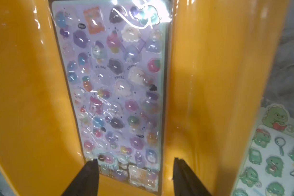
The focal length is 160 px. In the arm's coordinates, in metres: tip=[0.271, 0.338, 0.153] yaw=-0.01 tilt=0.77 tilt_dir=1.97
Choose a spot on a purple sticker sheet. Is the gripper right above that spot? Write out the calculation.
Purple sticker sheet: at (113, 83)
Going straight down, the gripper lands at: (159, 151)
Offset right in the image: about -0.026 m
Offset up in the image: about 0.052 m
Image right, in the arm's axes = (cos(yaw), sin(yaw)) = (cos(-0.01), sin(-0.01)) = (1.000, -0.010)
Image up, in the arm's axes = (-sin(yaw), cos(yaw)) = (0.010, 1.000)
Move = offset right * image right + offset up * image up = -0.026 * (1.000, -0.010) + 0.052 * (0.010, 1.000) = (-0.025, 0.052) m
New position = tip + move = (0.271, 0.338) + (-0.025, 0.052) = (0.246, 0.390) m
Length of the move = sqrt((-0.025)^2 + 0.052^2) = 0.058 m
Lined up (within 0.02 m)? 0.058 >= 0.02, so no
